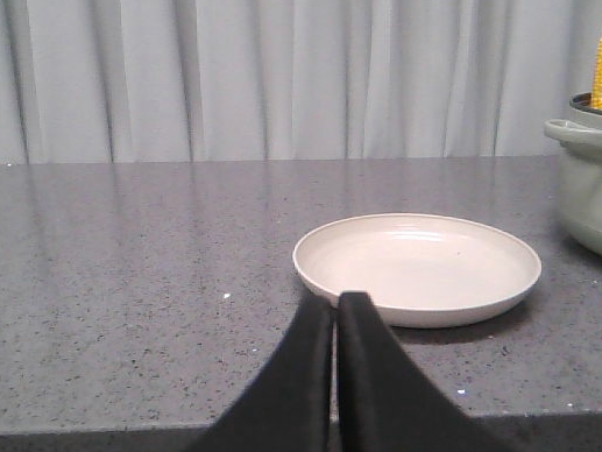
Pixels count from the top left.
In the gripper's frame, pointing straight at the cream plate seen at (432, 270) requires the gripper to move down.
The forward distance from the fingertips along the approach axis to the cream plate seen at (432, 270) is 12.7 in.
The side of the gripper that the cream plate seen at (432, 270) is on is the right.
